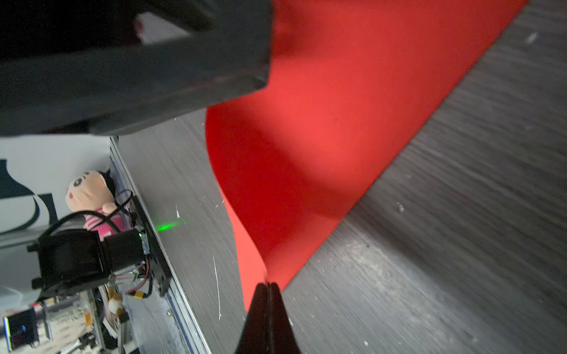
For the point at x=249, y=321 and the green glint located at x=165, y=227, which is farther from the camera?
The green glint located at x=165, y=227 is further away.
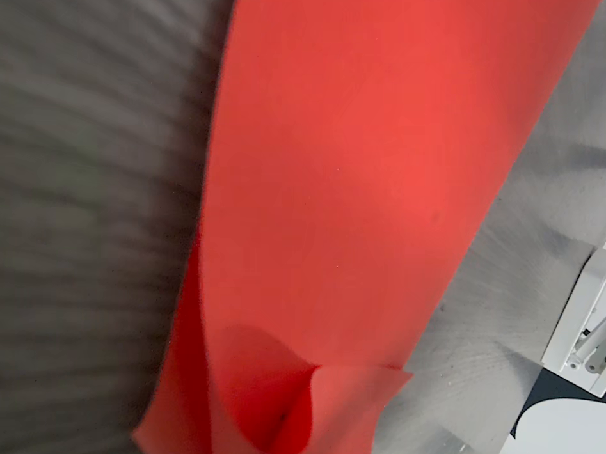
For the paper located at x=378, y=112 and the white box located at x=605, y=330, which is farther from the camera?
The white box is further away.
